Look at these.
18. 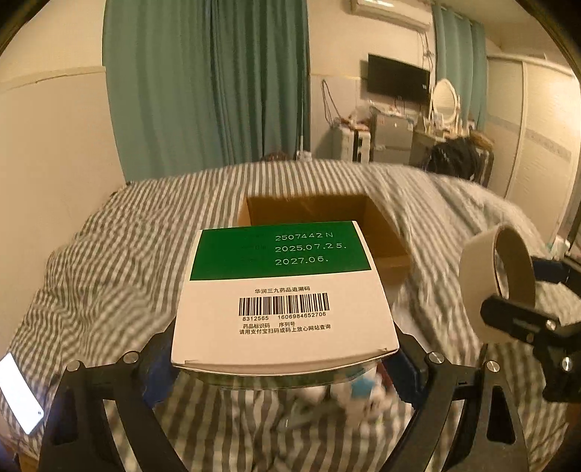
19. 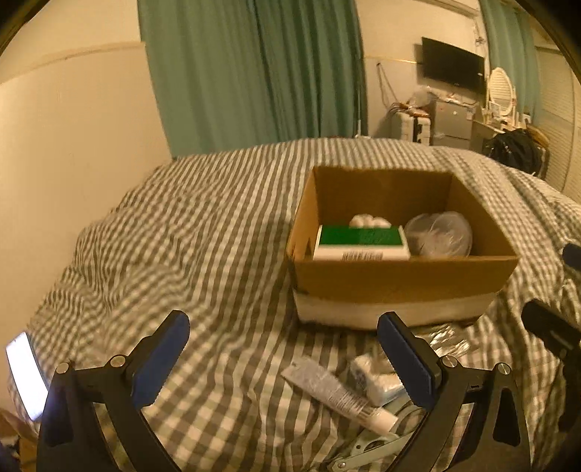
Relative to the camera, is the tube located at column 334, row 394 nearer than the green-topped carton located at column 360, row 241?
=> Yes.
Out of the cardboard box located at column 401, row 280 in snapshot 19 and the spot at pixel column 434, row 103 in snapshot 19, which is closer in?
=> cardboard box located at column 401, row 280 in snapshot 19
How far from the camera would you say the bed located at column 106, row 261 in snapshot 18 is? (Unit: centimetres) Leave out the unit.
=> 33.5
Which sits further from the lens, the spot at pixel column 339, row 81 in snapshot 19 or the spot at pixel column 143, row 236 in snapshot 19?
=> spot at pixel column 339, row 81 in snapshot 19
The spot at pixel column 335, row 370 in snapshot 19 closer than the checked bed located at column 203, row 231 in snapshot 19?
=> Yes.
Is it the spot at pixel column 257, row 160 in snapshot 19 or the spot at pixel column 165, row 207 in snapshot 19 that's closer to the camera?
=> spot at pixel column 165, row 207 in snapshot 19
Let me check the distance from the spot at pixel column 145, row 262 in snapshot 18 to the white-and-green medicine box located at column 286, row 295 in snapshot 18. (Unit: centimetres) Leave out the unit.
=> 41.0
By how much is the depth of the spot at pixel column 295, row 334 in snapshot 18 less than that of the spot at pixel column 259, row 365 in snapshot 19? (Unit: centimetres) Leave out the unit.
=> 9.9
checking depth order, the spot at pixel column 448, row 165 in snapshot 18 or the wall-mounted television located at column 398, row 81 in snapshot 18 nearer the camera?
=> spot at pixel column 448, row 165 in snapshot 18
